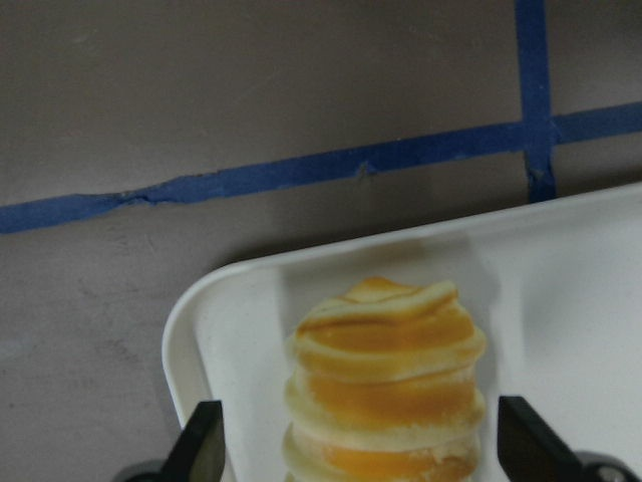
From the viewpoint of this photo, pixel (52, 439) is 7.4 inches away.
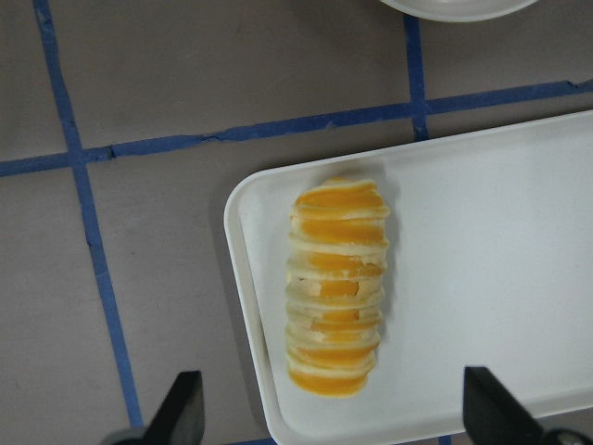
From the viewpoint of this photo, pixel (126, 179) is 11.8 inches away.
